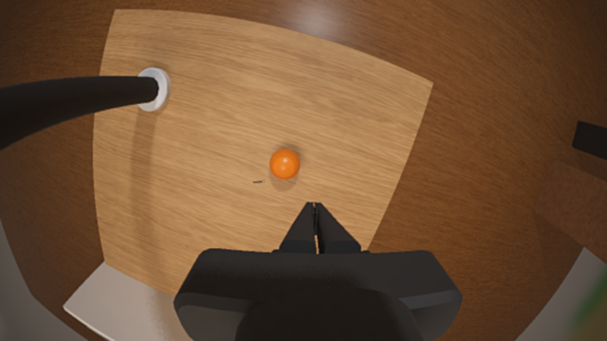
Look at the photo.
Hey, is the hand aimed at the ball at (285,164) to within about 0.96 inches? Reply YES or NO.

NO.

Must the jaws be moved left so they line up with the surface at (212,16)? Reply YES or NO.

YES.

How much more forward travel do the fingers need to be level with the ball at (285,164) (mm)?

It's 264 millimeters.

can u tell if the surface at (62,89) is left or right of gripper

It's left for the surface at (62,89).

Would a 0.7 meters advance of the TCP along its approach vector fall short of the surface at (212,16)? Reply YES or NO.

NO.

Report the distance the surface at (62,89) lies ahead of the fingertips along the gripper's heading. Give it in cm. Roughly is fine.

Approx. 5 centimeters.

